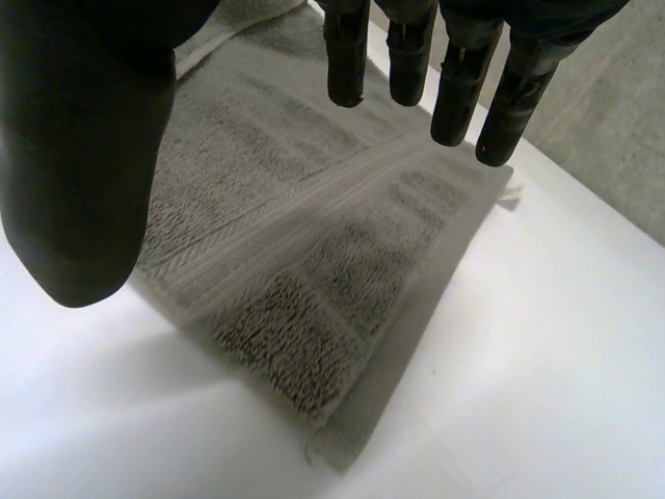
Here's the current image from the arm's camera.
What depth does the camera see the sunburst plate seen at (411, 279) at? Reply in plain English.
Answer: I can't find the sunburst plate in this picture.
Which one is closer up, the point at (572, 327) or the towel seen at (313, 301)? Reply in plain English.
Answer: Should be the towel seen at (313, 301).
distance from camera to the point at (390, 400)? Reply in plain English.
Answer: Roughly 0.172 m from the viewpoint.
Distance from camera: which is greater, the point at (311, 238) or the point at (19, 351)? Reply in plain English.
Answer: The point at (311, 238), by depth.
